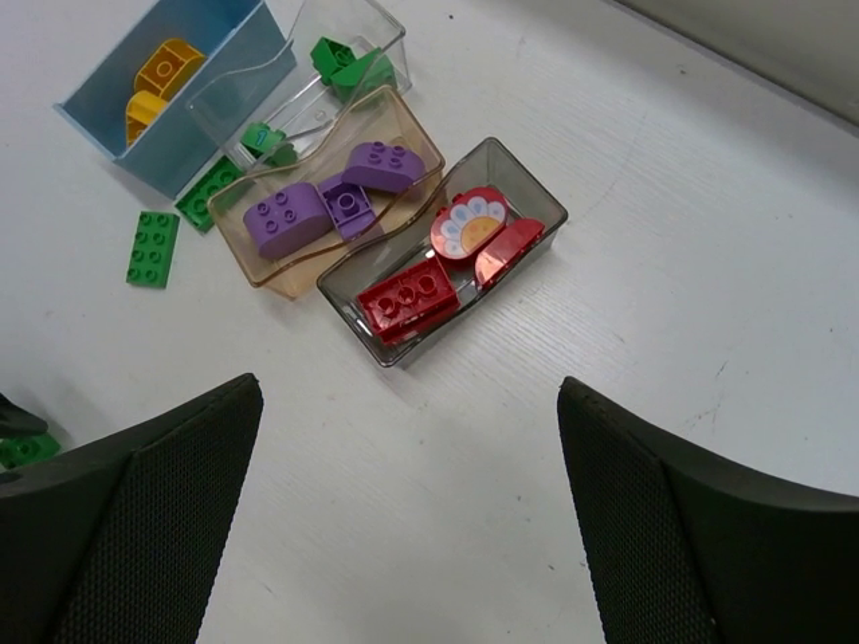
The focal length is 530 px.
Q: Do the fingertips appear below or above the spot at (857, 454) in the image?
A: Above
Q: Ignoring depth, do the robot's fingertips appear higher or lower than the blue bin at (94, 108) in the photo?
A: Lower
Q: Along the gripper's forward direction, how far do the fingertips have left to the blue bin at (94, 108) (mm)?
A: 320 millimetres
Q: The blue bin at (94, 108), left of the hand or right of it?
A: Left
